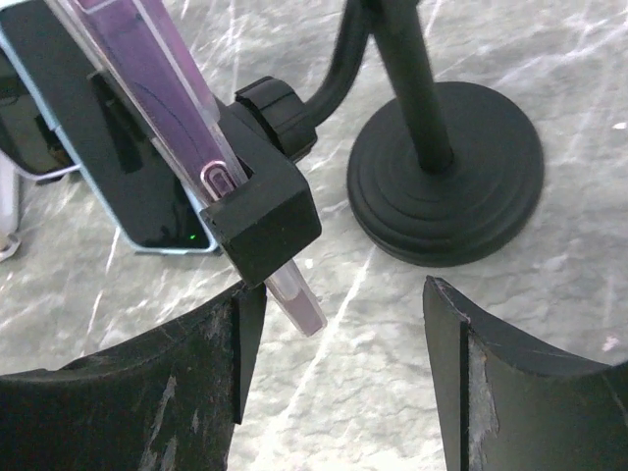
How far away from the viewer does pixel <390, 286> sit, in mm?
238
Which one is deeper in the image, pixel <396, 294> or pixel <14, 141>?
pixel <14, 141>
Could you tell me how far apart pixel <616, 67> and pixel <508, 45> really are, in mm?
63
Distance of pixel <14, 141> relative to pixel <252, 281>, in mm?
313
